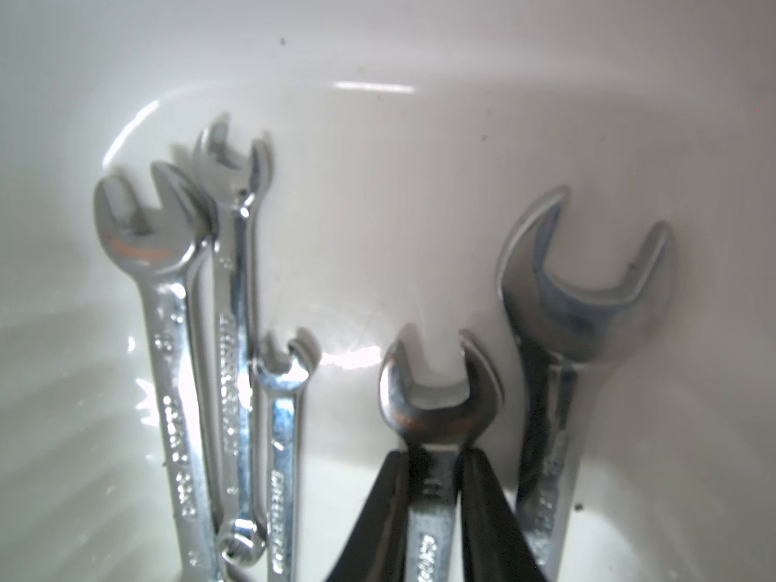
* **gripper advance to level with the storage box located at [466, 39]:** 1.4 centimeters
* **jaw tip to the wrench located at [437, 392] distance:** 2.6 centimeters
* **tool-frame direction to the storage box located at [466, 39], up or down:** up
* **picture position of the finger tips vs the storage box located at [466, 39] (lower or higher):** lower
